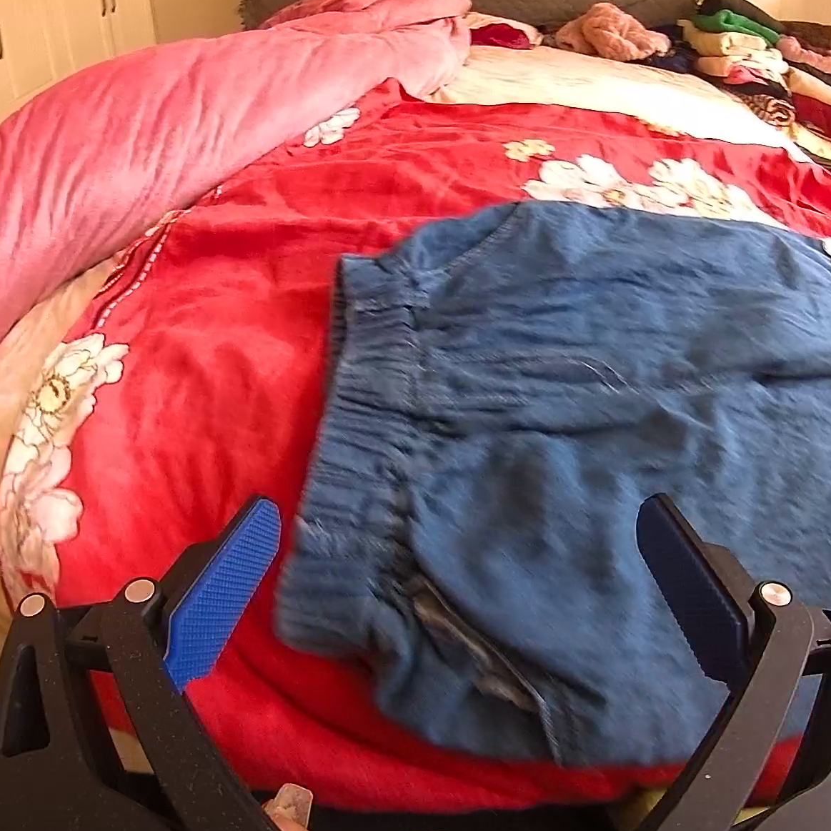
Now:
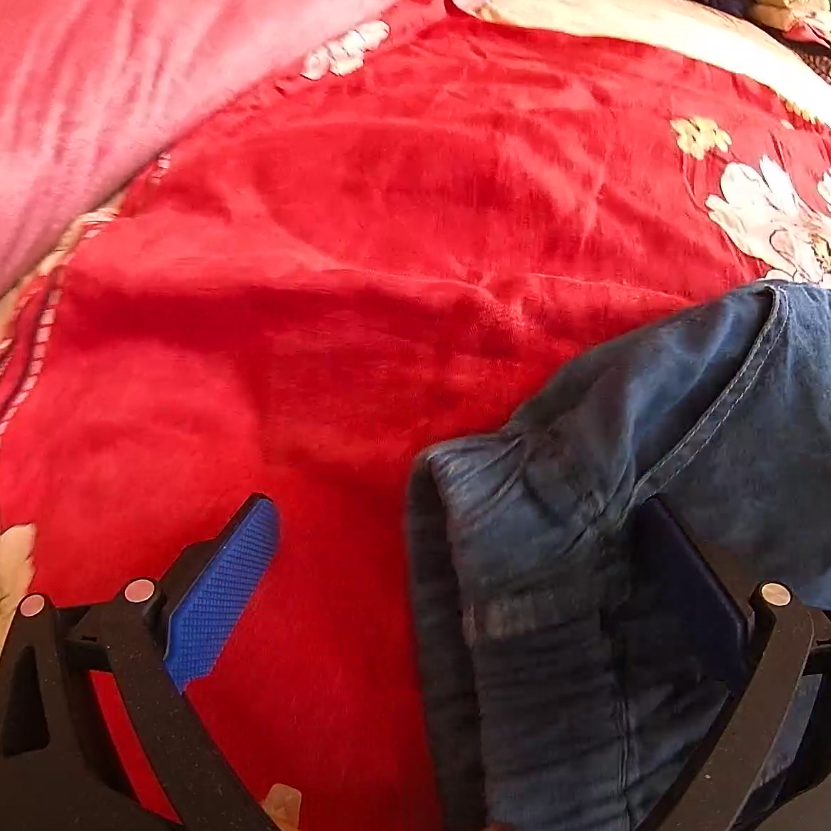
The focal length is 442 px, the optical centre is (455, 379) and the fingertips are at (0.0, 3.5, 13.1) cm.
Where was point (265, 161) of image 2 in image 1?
[282, 181]
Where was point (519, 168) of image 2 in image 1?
[406, 175]
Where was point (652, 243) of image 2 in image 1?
[477, 201]
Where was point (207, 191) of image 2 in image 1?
[252, 194]
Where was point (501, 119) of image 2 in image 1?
[403, 155]
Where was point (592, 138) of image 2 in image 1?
[450, 158]
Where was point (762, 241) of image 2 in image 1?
[556, 194]
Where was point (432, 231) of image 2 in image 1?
[362, 205]
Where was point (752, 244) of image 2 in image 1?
[548, 197]
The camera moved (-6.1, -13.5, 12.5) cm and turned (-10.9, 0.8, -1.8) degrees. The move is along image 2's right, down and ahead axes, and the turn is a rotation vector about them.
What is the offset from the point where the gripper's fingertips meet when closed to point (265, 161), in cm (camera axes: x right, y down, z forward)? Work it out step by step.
Same point in image 1: (282, 181)
Lens distortion: too large to triangulate
Estimated depth ≈ 16.2 cm
Right of the camera ≈ -8.2 cm
Down from the camera ≈ -9.5 cm
From the fingertips = (right, down, depth) - fingertips = (-8.2, -9.5, 16.2) - (0.0, 3.5, 13.1) = (-8.2, -13.0, 3.1) cm
Between the fingers? no
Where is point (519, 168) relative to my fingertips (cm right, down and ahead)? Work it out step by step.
Same point in image 1: (406, 175)
Lens distortion: too large to triangulate
Estimated depth ≈ 15.6 cm
Right of the camera ≈ 2.5 cm
Down from the camera ≈ -8.2 cm
From the fingertips = (right, down, depth) - fingertips = (2.5, -8.2, 15.6) - (0.0, 3.5, 13.1) = (2.5, -11.7, 2.5) cm
Between the fingers? no
